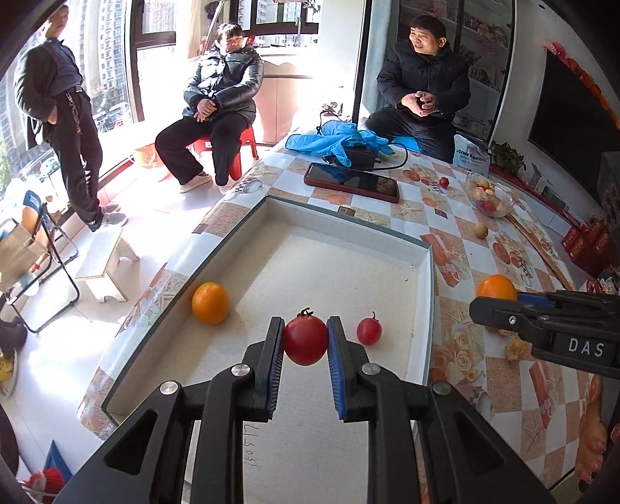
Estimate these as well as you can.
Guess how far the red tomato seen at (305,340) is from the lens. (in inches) 4.2 in.
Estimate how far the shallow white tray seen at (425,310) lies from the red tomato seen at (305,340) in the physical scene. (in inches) 5.7 in.
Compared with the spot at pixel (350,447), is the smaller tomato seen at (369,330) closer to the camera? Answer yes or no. No.
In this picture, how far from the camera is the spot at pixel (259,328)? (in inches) 7.9 in.
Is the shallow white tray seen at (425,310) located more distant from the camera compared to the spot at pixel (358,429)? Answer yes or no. Yes.
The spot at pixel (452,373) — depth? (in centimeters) 17.8 cm.
